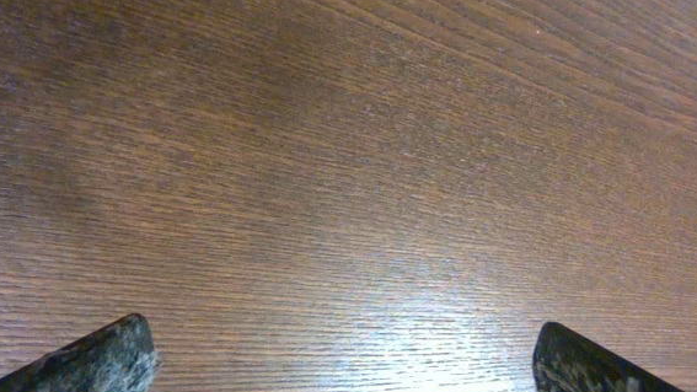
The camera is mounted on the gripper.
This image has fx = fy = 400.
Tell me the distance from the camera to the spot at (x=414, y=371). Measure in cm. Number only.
16.9
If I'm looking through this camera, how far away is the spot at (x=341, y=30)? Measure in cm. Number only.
13.9
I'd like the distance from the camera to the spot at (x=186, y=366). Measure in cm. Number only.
13.7
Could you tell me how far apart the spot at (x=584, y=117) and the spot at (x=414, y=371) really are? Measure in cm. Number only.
13.7
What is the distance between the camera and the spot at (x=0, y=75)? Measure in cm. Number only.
11.0
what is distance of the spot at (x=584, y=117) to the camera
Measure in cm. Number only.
18.1
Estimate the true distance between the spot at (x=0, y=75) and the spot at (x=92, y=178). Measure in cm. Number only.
3.5
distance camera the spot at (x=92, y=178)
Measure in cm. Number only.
12.0
